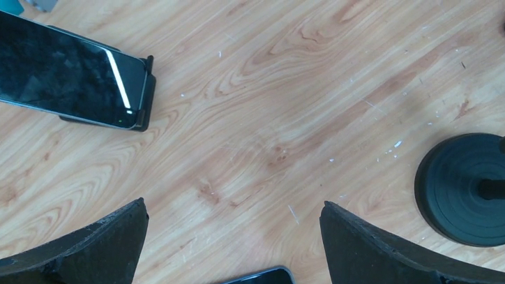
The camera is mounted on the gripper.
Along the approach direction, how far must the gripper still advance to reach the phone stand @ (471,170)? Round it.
10 centimeters forward.

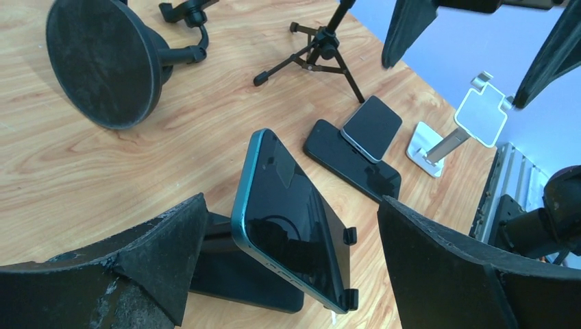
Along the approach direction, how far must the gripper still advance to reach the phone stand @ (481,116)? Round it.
22 centimeters forward.

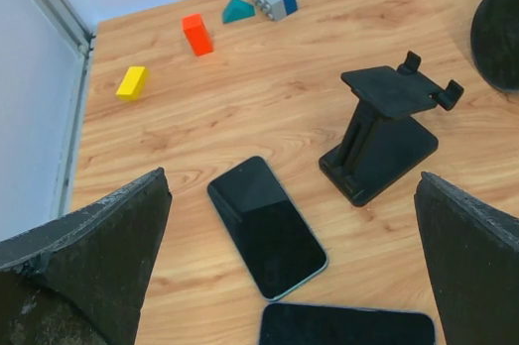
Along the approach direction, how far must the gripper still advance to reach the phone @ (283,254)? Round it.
8 centimeters forward.

